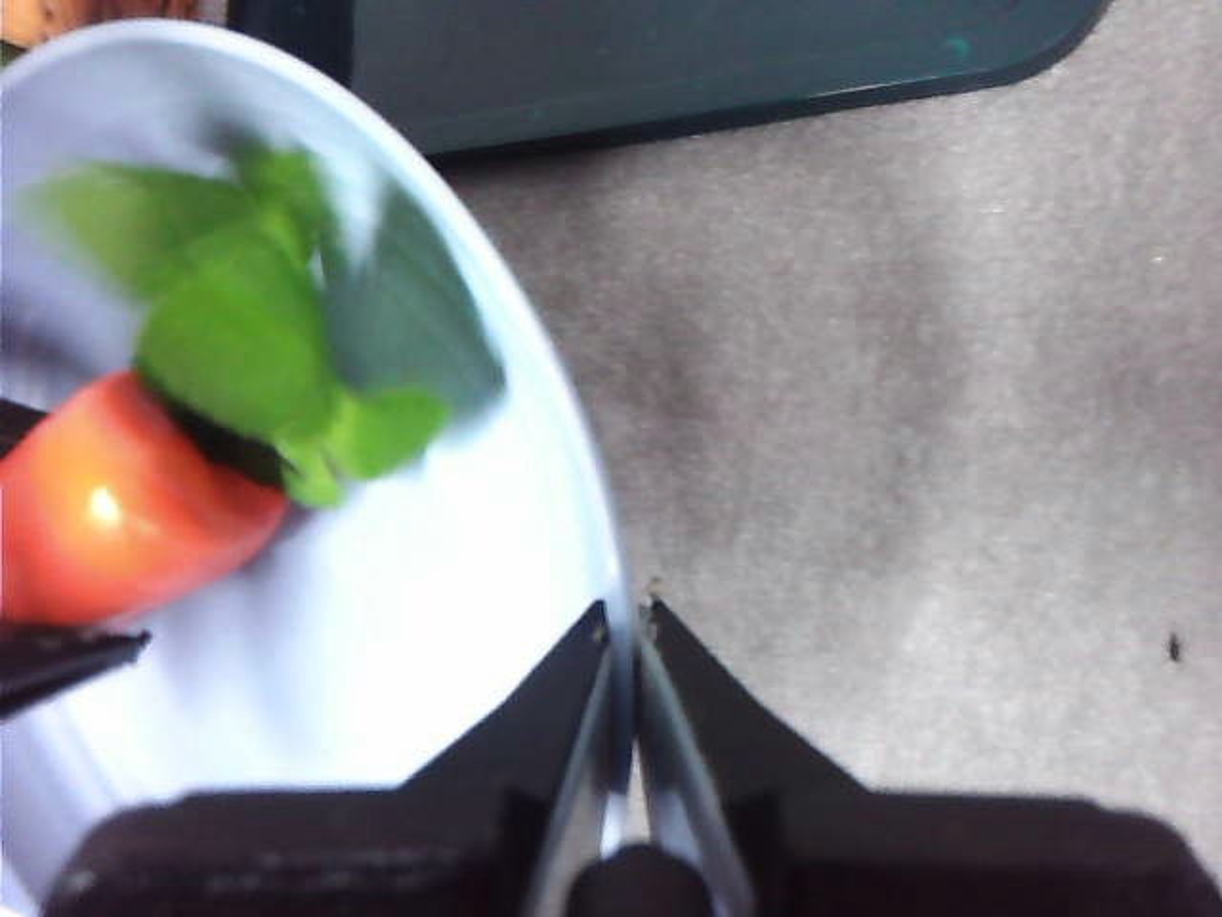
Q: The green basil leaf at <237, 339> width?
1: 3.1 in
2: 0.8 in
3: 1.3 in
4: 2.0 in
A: 3
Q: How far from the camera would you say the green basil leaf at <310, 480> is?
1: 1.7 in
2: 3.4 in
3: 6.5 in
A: 3
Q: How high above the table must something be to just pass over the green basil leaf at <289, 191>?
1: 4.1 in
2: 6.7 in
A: 1
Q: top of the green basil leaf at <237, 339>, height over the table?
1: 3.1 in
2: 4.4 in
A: 2
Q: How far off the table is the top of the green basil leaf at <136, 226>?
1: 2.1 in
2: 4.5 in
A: 2
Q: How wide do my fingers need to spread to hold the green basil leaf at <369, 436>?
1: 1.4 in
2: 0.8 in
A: 2
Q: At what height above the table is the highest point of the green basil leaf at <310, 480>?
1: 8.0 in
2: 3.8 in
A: 2
